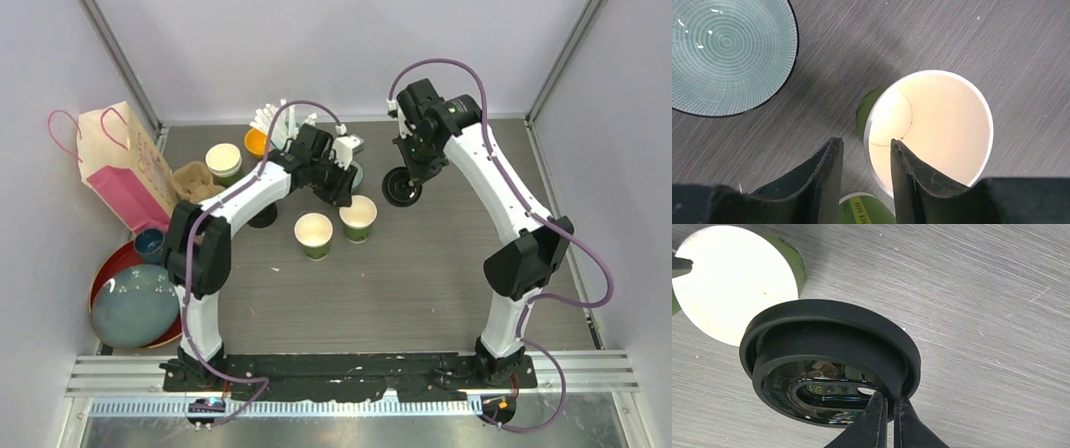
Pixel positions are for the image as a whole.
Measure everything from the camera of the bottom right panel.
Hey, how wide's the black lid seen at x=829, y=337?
3.2 inches
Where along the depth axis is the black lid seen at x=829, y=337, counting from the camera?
4.7 inches
